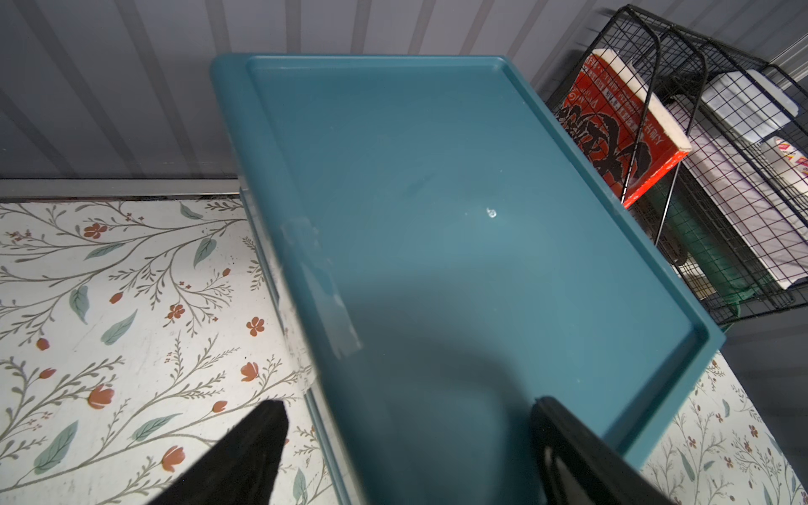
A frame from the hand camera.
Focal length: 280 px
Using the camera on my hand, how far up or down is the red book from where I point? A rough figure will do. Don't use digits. seven centimetres up
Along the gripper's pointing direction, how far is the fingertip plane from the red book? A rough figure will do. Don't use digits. twenty-eight centimetres
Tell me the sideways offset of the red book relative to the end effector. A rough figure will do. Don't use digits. twenty-two centimetres right
